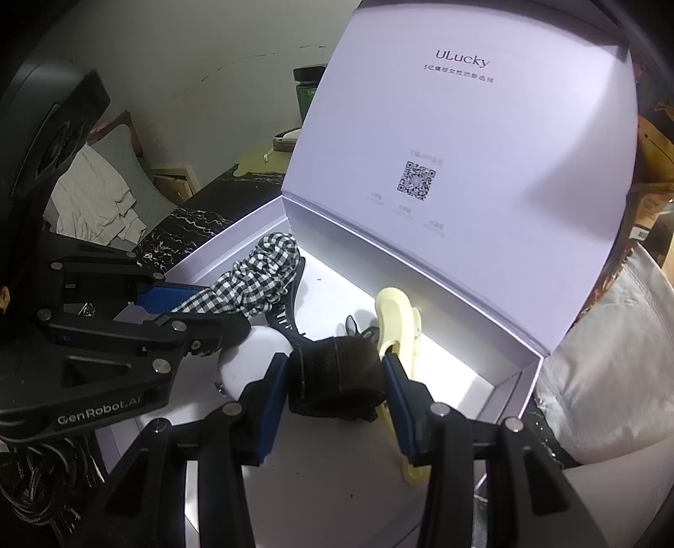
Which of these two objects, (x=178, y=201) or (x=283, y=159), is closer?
(x=283, y=159)

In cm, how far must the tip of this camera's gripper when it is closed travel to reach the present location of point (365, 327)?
6.0

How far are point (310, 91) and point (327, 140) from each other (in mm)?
125

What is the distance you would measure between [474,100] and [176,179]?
102.1 cm

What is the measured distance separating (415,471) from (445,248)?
0.13m

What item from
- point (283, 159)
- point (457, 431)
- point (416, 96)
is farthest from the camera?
point (283, 159)

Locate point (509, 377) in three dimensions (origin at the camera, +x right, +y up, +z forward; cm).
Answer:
(10.8, -5.2, 12.7)

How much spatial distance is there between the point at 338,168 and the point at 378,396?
0.14 m

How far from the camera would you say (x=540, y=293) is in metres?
0.10

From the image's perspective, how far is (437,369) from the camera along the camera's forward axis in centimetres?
15.9

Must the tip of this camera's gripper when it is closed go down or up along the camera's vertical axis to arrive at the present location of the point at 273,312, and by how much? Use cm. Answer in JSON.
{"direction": "up", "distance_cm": 2.2}

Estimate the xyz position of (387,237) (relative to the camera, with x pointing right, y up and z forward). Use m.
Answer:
(0.031, 0.032, 0.150)

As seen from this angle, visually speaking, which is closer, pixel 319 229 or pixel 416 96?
pixel 416 96

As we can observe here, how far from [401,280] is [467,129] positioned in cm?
10.0

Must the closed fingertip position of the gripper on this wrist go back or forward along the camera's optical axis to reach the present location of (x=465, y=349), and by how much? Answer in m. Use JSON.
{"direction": "forward", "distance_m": 0.019}

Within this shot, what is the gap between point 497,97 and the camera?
8.7 centimetres

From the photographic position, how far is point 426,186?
5.01 inches

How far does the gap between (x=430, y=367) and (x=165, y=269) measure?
0.949ft

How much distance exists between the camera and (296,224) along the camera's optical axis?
0.714ft

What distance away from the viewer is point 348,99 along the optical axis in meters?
0.15

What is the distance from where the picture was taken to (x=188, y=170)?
0.72 meters

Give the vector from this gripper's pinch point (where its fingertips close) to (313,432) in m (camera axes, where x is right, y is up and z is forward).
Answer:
(-0.015, -0.050, 0.014)

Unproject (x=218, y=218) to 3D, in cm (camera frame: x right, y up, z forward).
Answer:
(-15.1, 9.6, 30.3)

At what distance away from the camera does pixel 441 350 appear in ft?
0.55

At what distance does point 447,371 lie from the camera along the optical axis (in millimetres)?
157

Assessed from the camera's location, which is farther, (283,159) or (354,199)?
(283,159)

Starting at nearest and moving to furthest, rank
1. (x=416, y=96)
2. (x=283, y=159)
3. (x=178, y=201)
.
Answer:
1. (x=416, y=96)
2. (x=283, y=159)
3. (x=178, y=201)
